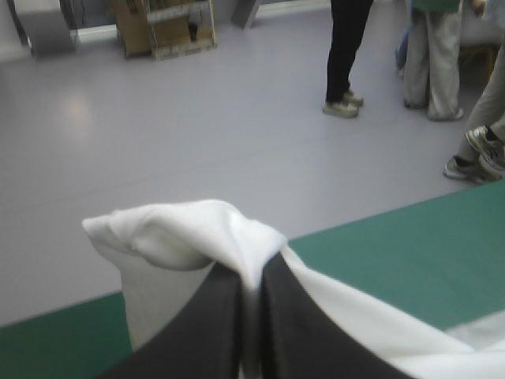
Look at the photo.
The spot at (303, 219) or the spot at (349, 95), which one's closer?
spot at (303, 219)
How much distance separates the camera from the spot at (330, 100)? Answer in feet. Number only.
9.7
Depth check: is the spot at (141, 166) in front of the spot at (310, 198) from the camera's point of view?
Nope.
